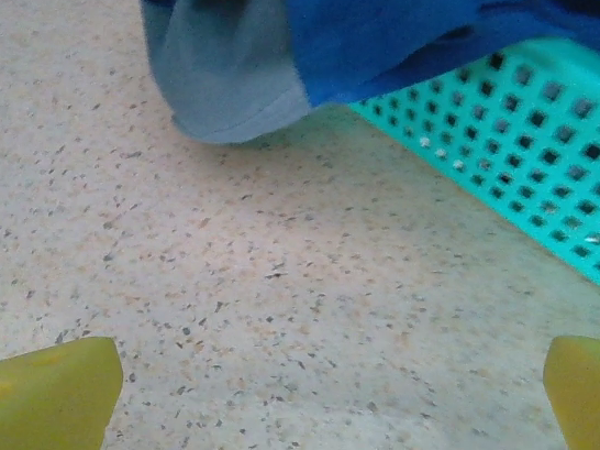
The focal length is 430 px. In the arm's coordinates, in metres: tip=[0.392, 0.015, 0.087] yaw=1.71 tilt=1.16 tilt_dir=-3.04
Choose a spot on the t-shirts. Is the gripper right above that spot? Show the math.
T-shirts: pixel (433, 8)
Going straight down, the gripper lands at: (313, 435)
Offset right in the image ≈ 0.025 m
Offset up in the image ≈ 0.080 m
Image right, in the arm's axes = (cos(yaw), sin(yaw)) = (cos(1.71), sin(1.71)) = (-0.139, 0.990)
Image up, in the arm's axes = (-sin(yaw), cos(yaw)) = (-0.990, -0.139)
Move = offset right · image right + offset up · image up = 0.025 · (-0.139, 0.990) + 0.080 · (-0.990, -0.139) = (-0.083, 0.014) m
Goal = tip + move = (0.392, 0.015) + (-0.083, 0.014) = (0.309, 0.029) m
Length of the move = √((-0.083)² + 0.014²) = 0.084 m
Lined up (within 0.02 m)? 0.084 ≥ 0.02, so no
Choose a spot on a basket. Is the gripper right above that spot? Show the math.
Basket: pixel (565, 140)
Going straight down, the gripper lands at: (313, 435)
Offset right in the image ≈ 0.084 m
Offset up in the image ≈ 0.079 m
Image right, in the arm's axes = (cos(yaw), sin(yaw)) = (cos(1.71), sin(1.71)) = (-0.139, 0.990)
Image up, in the arm's axes = (-sin(yaw), cos(yaw)) = (-0.990, -0.139)
Move = offset right · image right + offset up · image up = 0.084 · (-0.139, 0.990) + 0.079 · (-0.990, -0.139) = (-0.090, 0.072) m
Goal = tip + move = (0.392, 0.015) + (-0.090, 0.072) = (0.302, 0.087) m
Length of the move = √((-0.090)² + 0.072²) = 0.115 m
Lined up (within 0.02 m)? 0.115 ≥ 0.02, so no
